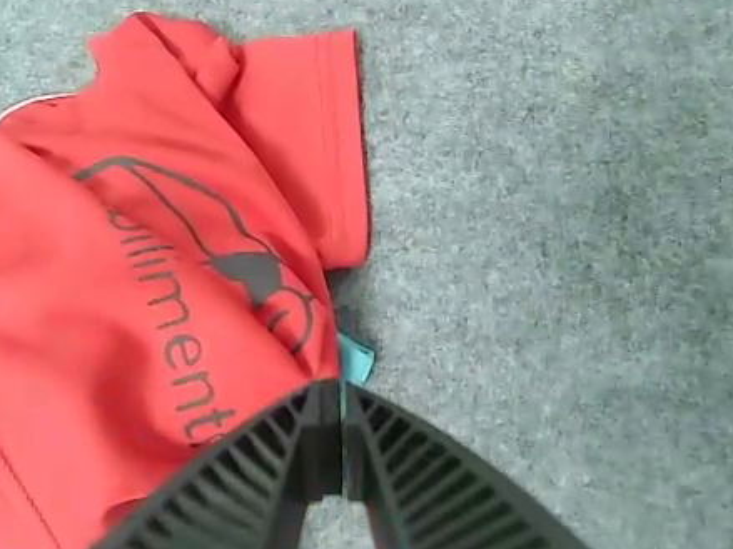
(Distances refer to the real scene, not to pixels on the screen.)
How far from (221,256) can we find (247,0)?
4.65 inches

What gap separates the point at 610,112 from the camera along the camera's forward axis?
29.1 cm

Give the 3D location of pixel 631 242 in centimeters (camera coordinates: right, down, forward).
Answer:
(10.0, -1.2, 28.6)

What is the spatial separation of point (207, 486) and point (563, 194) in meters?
0.22

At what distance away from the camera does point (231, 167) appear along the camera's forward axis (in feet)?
0.91

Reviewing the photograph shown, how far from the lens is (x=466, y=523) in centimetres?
9.6

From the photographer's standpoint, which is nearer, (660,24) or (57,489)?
(57,489)

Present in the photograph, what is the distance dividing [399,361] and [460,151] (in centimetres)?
8.5

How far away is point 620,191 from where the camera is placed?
0.944ft

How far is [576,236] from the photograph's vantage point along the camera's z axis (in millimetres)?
288

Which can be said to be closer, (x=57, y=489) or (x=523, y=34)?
(x=57, y=489)

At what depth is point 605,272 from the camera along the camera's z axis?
286 mm

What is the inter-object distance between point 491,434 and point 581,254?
0.248 ft

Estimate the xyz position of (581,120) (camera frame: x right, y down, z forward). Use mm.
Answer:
(83, -59, 292)

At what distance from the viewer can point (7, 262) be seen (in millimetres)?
230

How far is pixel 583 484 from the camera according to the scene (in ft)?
0.91

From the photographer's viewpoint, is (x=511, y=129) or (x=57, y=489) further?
(x=511, y=129)

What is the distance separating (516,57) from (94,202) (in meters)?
0.17

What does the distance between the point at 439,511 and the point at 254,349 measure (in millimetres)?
149

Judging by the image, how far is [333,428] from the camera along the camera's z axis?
12.4 centimetres

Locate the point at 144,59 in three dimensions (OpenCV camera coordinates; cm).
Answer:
(-8.5, -8.2, 29.1)
